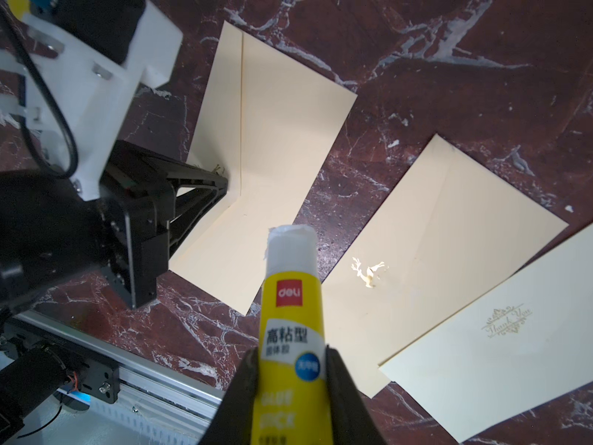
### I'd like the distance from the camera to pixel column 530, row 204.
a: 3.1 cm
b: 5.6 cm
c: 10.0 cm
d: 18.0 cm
d

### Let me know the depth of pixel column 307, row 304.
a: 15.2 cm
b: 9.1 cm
b

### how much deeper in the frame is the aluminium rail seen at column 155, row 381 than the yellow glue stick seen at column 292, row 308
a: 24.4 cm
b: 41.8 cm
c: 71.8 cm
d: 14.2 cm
a

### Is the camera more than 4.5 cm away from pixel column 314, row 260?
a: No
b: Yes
b

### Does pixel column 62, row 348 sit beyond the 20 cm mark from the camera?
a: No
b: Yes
b

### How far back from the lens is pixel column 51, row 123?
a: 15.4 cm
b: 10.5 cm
b

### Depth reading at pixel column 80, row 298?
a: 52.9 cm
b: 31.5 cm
b

